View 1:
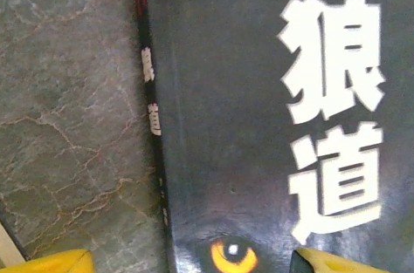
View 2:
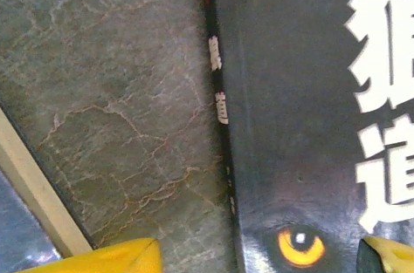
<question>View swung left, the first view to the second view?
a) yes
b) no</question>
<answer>a) yes</answer>
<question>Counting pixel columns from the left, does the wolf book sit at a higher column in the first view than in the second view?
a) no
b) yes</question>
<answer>a) no</answer>
